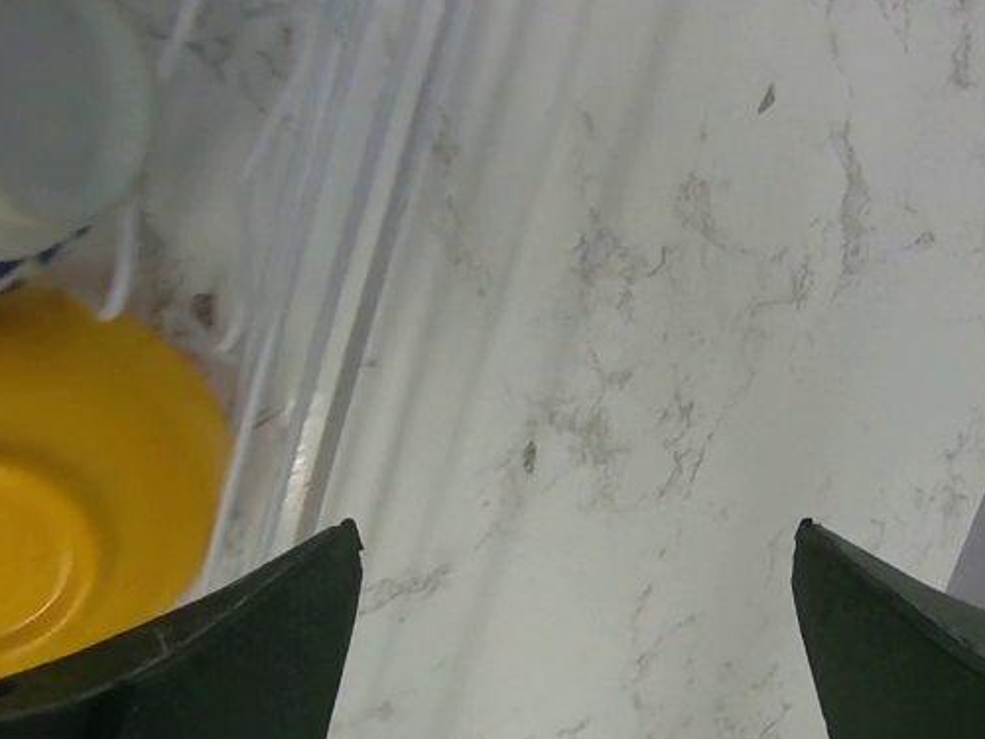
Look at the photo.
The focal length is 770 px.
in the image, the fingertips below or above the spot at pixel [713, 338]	below
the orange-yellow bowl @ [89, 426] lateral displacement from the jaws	left by 5 inches
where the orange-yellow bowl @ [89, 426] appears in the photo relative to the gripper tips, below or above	above
